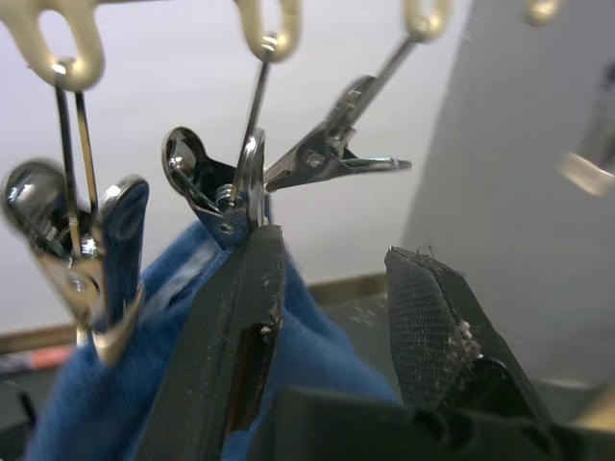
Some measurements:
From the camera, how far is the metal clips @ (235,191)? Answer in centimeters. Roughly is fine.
Around 9 cm.

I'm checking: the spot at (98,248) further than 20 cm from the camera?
Nope.

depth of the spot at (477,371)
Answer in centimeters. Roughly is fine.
Around 6 cm.

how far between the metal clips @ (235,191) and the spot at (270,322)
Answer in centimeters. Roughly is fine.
Around 4 cm.

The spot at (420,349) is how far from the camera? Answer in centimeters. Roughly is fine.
Around 8 cm.

